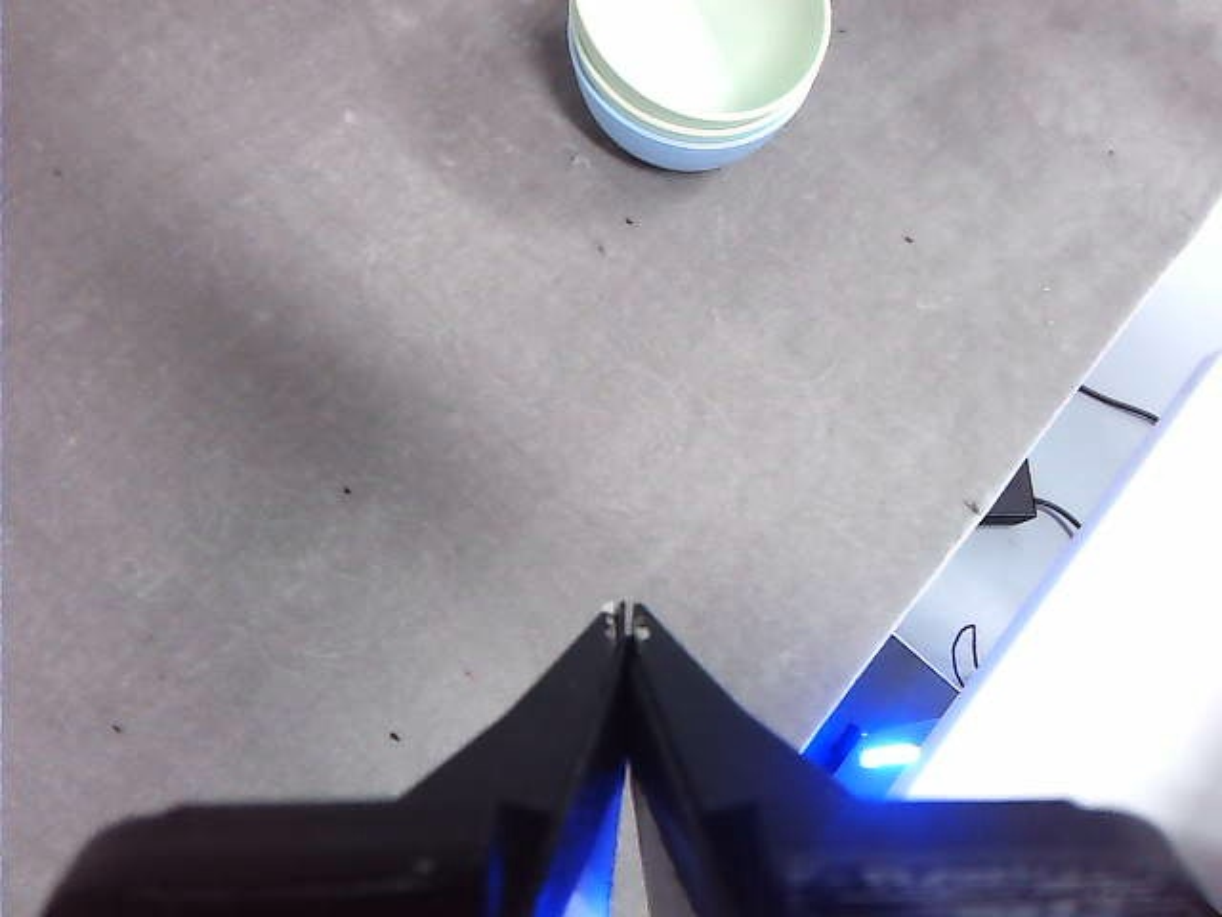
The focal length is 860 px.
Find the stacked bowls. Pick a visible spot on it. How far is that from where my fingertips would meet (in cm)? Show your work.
Where the fingertips would meet: pixel (624, 635), depth ≈ 13.3 cm
Stacked bowls: pixel (701, 79), depth ≈ 52.4 cm
Forward = object depth - fingertip depth = 52.4 - 13.3 = 39.1 cm
Right of the fingertips ≈ 4.6 cm
Down from the fingertips ≈ -25.6 cm
Straight-line distance = sqrt(forward^2 + right^2 + down^2) = sqrt(39.1^2 + 4.6^2 + (-25.6)^2) = 47.0 cm
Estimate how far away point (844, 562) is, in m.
0.459
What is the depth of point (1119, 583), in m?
0.481
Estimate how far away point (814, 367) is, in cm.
48.9
